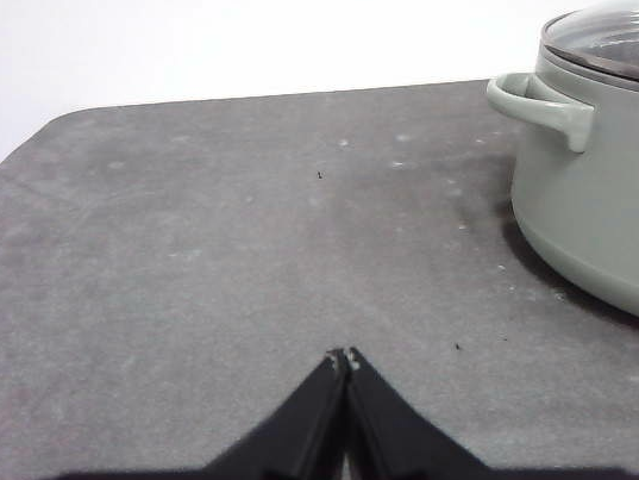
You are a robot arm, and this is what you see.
> Of the spot at pixel x=621, y=361 and the spot at pixel x=243, y=170, which lies nearer to the camera?
spot at pixel x=621, y=361
> what depth is the spot at pixel x=458, y=268 at
I need it in cm. A rough figure will do. Digits only.
37
> Which one is deeper in the image, the spot at pixel x=32, y=346 or the spot at pixel x=408, y=199?
spot at pixel x=408, y=199
> Please identify which of the spot at pixel x=99, y=32 and the spot at pixel x=144, y=311 is nearest the camera.
spot at pixel x=144, y=311
> distance the spot at pixel x=99, y=32 and the spot at pixel x=32, y=346
I need it in cm. A rough figure will do. Digits only.
52
